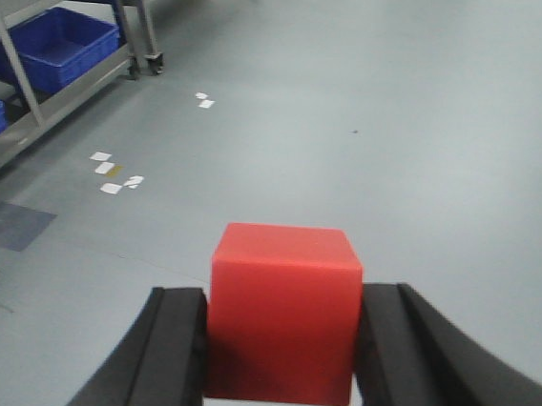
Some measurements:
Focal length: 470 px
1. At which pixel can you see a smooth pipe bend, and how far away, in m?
No smooth pipe bend in view
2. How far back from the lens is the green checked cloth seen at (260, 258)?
Not visible
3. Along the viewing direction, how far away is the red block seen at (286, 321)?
0.11 m
